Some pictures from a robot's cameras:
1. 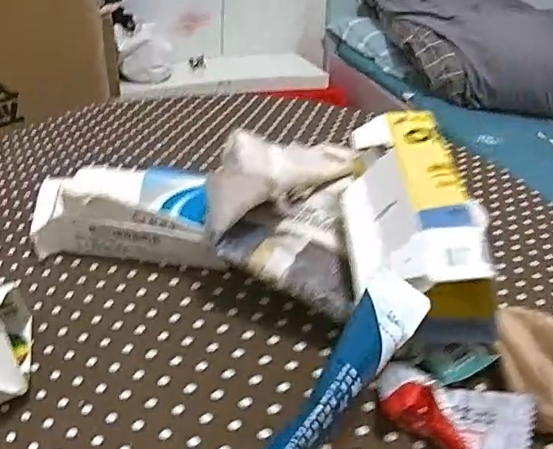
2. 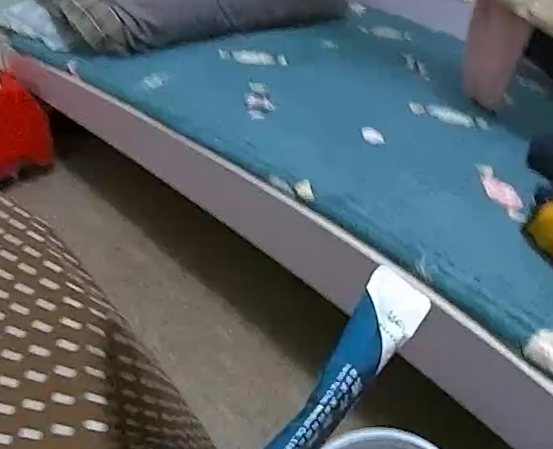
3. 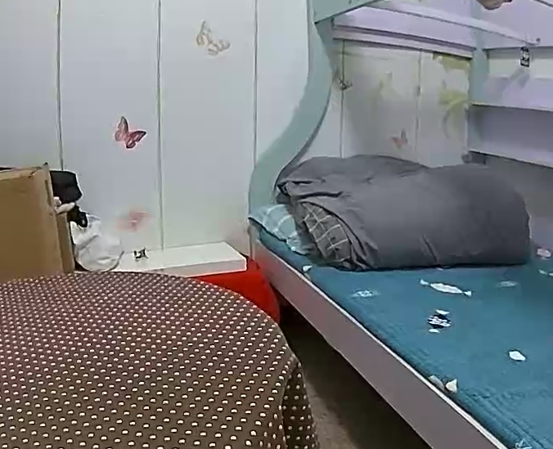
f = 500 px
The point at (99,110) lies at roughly 189.5 centimeters from the camera.
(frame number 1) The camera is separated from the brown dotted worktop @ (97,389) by 19.0 centimeters.
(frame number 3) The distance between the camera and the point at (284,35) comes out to 207.8 centimeters.
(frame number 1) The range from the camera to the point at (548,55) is 130.6 centimeters.
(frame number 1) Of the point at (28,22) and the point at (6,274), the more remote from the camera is the point at (28,22).
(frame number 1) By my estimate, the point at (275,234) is 22.6 centimeters from the camera.
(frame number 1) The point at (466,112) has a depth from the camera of 129.0 centimeters.
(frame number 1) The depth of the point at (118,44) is 138.8 centimeters.
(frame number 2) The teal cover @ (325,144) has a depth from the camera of 88.3 centimeters.
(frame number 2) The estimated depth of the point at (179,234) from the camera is 132.0 centimeters.
